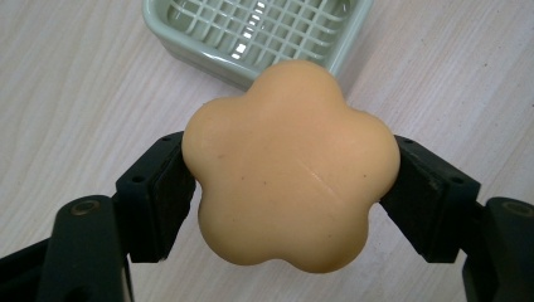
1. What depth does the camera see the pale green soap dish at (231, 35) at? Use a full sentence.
The pale green soap dish at (231, 35) sits 7 in from the camera.
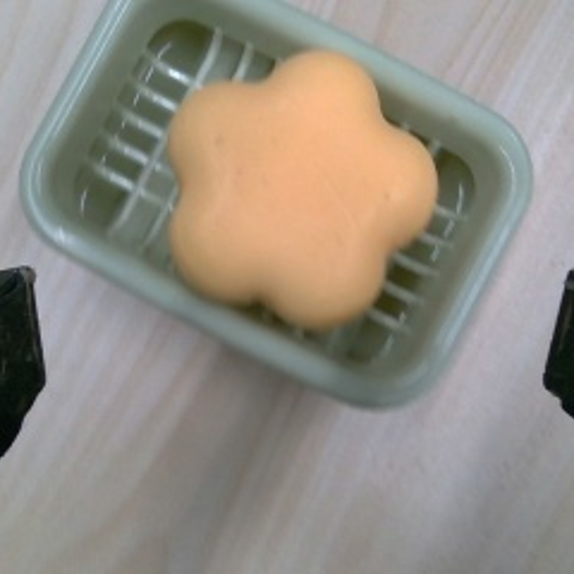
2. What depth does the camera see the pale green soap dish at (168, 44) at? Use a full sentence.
The pale green soap dish at (168, 44) sits 6 in from the camera.
